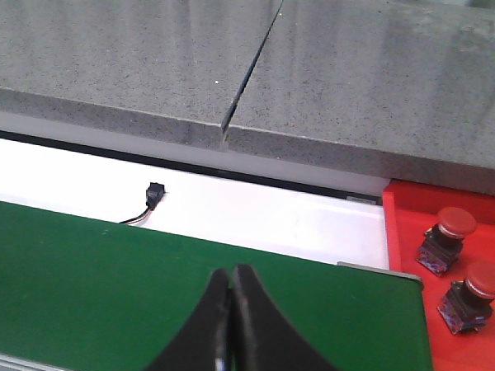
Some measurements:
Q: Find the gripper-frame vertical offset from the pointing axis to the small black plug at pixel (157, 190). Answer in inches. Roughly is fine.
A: Down 5in.
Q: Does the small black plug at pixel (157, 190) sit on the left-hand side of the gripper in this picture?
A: Yep.
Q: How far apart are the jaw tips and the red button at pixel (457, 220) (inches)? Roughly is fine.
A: About 15in.
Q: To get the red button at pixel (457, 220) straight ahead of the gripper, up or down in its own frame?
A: Down.
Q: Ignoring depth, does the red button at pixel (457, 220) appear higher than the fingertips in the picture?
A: Yep.
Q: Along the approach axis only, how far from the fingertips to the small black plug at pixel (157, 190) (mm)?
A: About 403mm.
